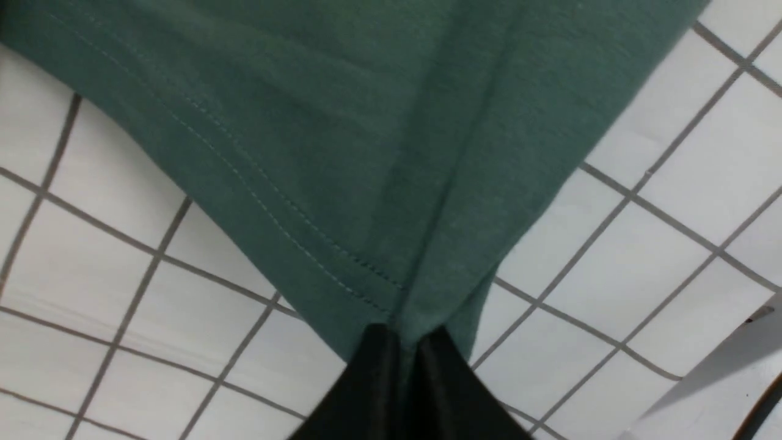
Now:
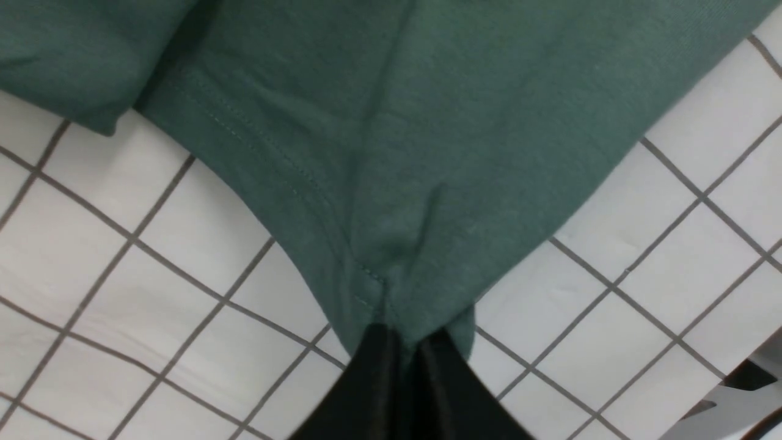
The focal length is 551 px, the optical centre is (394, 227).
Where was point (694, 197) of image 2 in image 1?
[734, 66]
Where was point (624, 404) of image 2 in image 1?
[652, 332]
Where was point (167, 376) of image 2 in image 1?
[121, 344]
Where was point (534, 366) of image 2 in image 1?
[541, 301]
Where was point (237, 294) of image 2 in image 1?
[171, 247]
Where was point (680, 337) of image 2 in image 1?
[722, 248]
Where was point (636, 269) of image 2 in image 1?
[660, 170]
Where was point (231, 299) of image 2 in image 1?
[166, 253]
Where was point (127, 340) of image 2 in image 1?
[66, 309]
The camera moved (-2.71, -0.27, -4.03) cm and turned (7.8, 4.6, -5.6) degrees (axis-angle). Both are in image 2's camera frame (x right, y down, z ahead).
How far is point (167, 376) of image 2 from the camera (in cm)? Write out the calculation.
Match in image 1: (121, 344)
Lens distortion: small
Corrected for the turn = (121, 344) rotated by (-7.8, -4.6, 5.6) degrees = (37, 400)
Shift in x = 37 - 167 = -130 px
Pixels from centre = 37 - 394 = -357 px
Depth = (focal length * move right - pixels from centre * move ahead) / shift = (551 * (-2.71) - (-357) * (-4.03)) / (-130) = (-1493.21 - 1438.71) / (-130) = -2931.92 / (-130) = 22.6 cm
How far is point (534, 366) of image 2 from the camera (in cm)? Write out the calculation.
Match in image 1: (541, 301)
Lens distortion: small
Corrected for the turn = (541, 301) rotated by (-7.8, -4.6, 5.6) degrees = (486, 389)
Shift in x = 486 - 534 = -48 px
Pixels from centre = 486 - 394 = 92 px
Depth = (focal length * move right - pixels from centre * move ahead) / shift = (551 * (-2.71) - 92 * (-4.03)) / (-48) = (-1493.21 - (-370.76)) / (-48) = -1122.45 / (-48) = 23.4 cm
